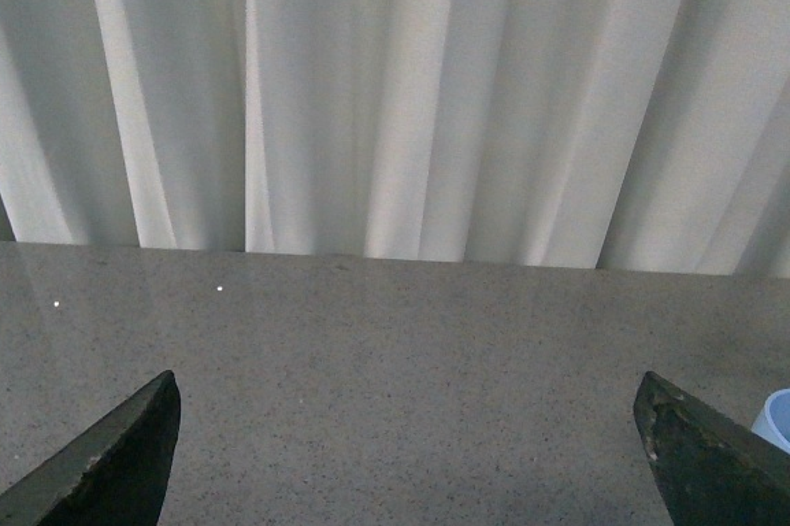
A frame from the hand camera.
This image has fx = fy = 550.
What lateral and vertical jog brings the TCP onto the line toward the blue cup near (776, 419)? Measure in inches. Return JSON. Count left and up as positive.
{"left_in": -10.5, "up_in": -7.3}
how far till the fingertips are even with the blue cup near (776, 419)
Measure in inches. Return JSON.
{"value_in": 7.0}
